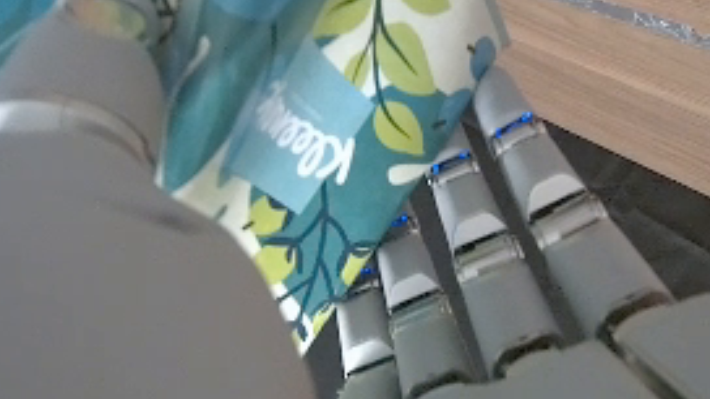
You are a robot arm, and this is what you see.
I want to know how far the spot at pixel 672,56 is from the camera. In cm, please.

It's roughly 43 cm from the lens.

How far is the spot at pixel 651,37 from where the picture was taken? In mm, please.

Around 436 mm.

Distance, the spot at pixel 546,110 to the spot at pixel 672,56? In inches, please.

11 in

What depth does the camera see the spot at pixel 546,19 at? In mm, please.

524 mm, roughly.

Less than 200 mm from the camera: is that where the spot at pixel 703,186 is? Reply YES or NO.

NO

